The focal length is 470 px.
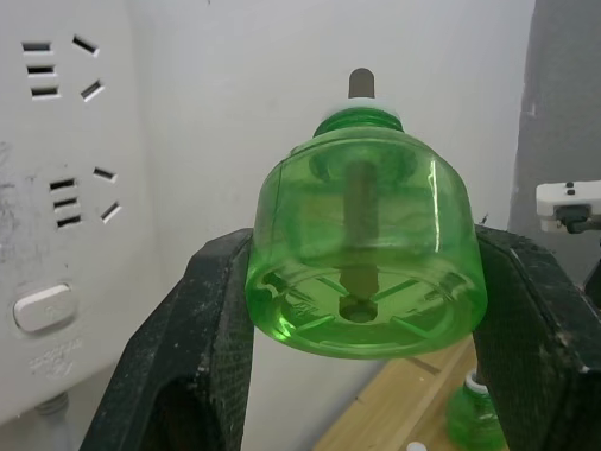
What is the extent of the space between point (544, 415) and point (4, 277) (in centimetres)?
15.3

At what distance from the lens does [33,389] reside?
0.17 metres

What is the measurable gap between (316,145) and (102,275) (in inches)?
4.69

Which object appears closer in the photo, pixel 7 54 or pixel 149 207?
pixel 7 54

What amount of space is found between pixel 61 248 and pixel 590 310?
0.508 feet

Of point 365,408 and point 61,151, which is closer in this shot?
point 61,151

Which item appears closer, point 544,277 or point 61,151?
point 544,277

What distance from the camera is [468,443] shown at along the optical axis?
0.35 m

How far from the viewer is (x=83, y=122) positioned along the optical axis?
15.4 cm

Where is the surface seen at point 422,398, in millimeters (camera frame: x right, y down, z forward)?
(109, 155, 422)

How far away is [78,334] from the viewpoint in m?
0.17

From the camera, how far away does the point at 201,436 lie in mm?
65

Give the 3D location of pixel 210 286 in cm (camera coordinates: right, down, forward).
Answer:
(-1.4, 1.0, 7.5)

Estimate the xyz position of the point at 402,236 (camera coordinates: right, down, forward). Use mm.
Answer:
(16, 2, 73)

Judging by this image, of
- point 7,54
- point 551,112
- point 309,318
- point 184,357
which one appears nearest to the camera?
point 184,357

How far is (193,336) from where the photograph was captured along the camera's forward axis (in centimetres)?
6.5

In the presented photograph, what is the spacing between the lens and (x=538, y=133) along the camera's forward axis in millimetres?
664

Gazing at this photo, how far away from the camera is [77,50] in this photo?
14.5 centimetres

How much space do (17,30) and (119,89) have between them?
0.115 ft

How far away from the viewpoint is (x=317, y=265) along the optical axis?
74 millimetres

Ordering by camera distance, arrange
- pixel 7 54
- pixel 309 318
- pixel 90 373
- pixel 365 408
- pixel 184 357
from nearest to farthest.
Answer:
pixel 184 357
pixel 309 318
pixel 7 54
pixel 90 373
pixel 365 408

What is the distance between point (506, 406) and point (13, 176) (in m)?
0.14

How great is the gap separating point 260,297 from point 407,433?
1.179 ft
